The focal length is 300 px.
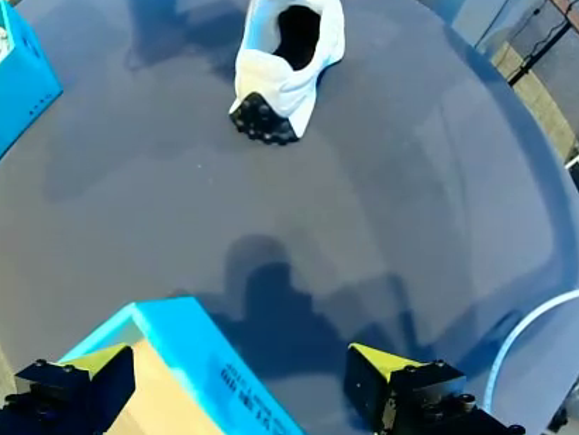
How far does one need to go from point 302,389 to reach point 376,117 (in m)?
0.345

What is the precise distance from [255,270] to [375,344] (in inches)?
6.37

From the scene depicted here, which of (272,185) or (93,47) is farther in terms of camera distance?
(93,47)

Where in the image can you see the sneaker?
(286, 54)

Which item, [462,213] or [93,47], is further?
[93,47]

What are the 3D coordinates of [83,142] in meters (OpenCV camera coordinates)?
(-0.288, -0.114, 0.343)

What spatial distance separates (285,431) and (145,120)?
0.408m

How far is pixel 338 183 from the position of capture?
347mm

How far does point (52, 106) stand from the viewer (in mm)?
356

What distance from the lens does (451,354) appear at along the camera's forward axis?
310mm

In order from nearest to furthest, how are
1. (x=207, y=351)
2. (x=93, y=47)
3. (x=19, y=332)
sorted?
(x=207, y=351) < (x=19, y=332) < (x=93, y=47)

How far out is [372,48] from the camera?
1.310 ft

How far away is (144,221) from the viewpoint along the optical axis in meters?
0.324

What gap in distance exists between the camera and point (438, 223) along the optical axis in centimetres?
34.5

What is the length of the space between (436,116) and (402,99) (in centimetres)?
5.6

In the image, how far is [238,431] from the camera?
0.532 feet

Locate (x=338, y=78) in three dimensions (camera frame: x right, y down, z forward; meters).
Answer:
(0.074, -0.193, 0.381)

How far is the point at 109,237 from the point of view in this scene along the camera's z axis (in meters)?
0.317
